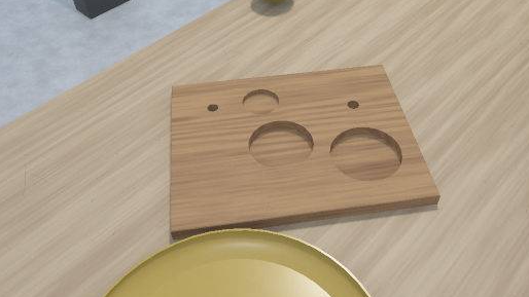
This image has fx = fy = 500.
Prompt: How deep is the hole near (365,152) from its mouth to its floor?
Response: about 7 millimeters

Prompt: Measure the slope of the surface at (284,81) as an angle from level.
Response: about 0 deg

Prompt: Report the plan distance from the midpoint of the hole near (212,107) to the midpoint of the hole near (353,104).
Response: about 102 millimeters

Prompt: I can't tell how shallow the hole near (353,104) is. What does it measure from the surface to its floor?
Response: about 6 millimeters

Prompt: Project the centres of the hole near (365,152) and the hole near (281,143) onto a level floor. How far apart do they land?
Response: about 57 millimeters

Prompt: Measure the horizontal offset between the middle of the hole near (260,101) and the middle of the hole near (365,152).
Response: about 88 millimeters

